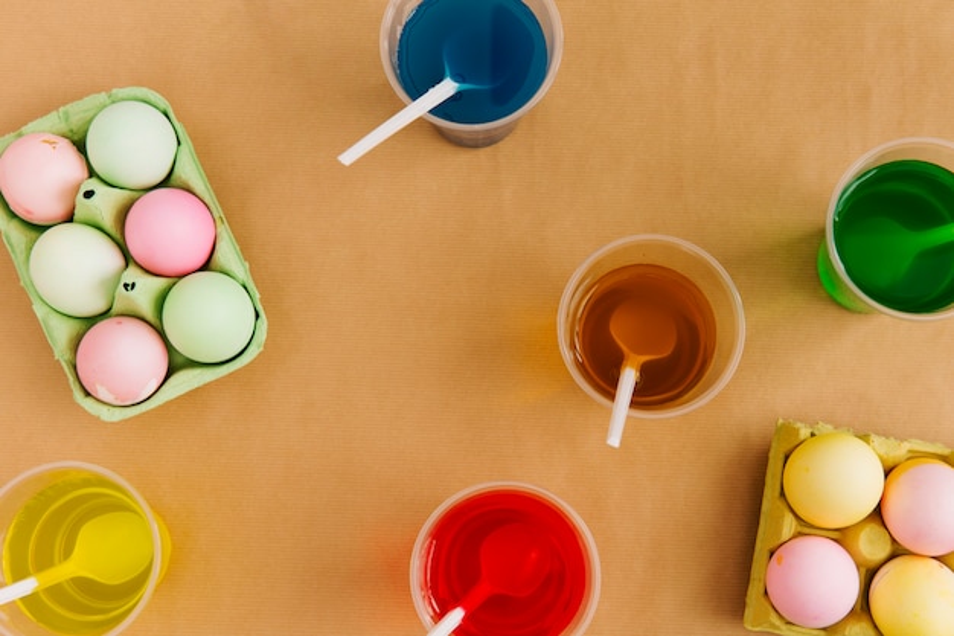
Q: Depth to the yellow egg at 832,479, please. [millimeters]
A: 553 mm
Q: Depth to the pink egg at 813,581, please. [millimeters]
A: 549 mm
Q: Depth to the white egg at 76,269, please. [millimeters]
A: 559 mm
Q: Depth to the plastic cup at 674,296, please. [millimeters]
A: 579 mm
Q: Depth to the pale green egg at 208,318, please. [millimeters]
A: 555 mm
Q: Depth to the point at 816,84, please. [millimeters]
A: 610 mm
